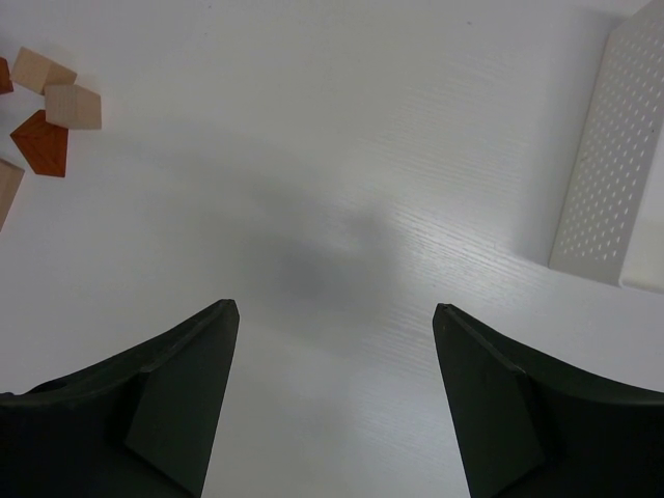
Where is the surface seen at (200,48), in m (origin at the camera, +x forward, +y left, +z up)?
(0.351, 0.121, 0.179)

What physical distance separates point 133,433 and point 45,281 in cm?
38.5

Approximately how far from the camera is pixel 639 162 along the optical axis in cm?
25.1

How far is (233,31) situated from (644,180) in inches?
12.93

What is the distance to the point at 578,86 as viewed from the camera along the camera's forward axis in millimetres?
331

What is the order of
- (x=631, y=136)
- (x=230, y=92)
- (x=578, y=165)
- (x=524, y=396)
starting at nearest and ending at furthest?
(x=524, y=396) < (x=631, y=136) < (x=578, y=165) < (x=230, y=92)

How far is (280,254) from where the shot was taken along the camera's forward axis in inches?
14.13

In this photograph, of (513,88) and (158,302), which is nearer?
(513,88)

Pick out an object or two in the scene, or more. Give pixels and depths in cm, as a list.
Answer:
- white perforated tray (607, 166): 28.6 cm

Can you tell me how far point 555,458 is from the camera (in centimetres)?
6.6

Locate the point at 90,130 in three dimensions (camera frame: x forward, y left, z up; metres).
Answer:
(0.364, 0.224, 0.112)

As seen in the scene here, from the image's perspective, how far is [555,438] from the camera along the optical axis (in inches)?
2.60

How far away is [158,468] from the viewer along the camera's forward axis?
8.6cm

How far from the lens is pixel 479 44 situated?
1.096ft

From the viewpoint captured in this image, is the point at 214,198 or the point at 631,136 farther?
the point at 214,198

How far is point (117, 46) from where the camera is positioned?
0.36 meters

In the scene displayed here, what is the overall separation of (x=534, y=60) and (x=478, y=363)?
322mm

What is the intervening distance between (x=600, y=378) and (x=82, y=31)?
452 millimetres
